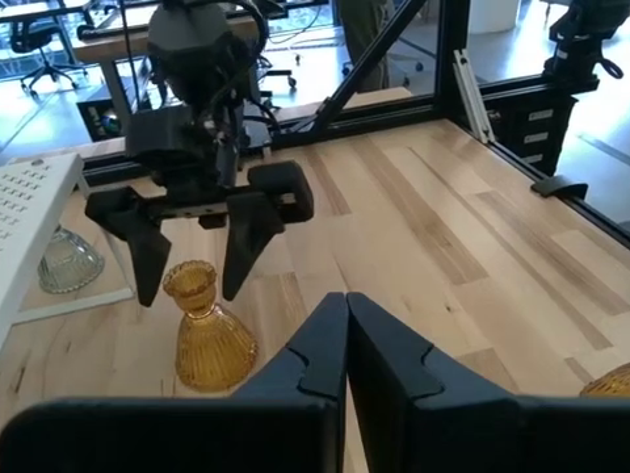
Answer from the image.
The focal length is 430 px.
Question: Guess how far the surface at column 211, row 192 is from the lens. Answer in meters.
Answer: 0.342m

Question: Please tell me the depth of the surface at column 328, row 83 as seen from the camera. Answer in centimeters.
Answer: 331.1cm

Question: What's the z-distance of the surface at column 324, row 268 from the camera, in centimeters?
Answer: 44.9cm

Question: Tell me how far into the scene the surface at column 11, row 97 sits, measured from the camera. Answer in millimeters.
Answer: 4075mm

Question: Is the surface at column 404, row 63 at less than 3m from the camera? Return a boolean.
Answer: False

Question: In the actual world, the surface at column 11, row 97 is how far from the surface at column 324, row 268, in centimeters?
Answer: 489.1cm

